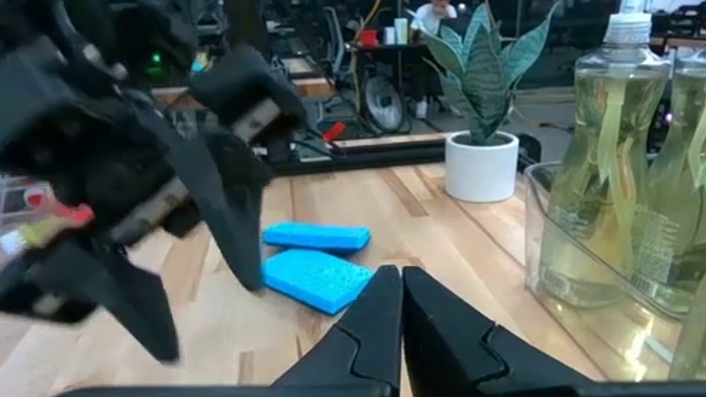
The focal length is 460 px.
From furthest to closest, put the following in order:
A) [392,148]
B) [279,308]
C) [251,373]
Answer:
[392,148] > [279,308] > [251,373]

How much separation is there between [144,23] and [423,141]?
0.580 m

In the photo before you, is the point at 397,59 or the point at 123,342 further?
the point at 397,59

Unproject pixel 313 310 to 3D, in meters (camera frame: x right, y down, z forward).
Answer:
(-0.034, 0.097, 0.399)

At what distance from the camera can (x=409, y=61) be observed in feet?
13.137

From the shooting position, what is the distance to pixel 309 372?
0.060m

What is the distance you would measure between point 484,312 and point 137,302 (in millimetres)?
276

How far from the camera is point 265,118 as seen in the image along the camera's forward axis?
9.91 inches

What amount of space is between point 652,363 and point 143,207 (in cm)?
35.1

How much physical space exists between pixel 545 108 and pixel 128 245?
16.988 feet

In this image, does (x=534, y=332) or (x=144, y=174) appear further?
(x=534, y=332)

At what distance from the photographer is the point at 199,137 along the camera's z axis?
22.2 centimetres

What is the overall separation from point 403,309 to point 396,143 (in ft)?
2.442

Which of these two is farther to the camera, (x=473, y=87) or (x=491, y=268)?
(x=473, y=87)

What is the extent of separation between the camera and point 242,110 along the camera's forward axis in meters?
0.244

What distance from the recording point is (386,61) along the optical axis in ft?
13.042

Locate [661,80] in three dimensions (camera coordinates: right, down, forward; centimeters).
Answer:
(21.6, -8.3, 31.7)

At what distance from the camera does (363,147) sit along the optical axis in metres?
0.804

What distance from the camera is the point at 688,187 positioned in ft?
1.092

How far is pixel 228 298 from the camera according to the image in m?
0.422

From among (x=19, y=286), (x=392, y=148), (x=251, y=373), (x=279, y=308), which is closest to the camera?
(x=19, y=286)

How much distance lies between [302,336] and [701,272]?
31.6cm

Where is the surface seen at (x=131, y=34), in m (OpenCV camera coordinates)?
(-0.136, -0.101, 0.291)
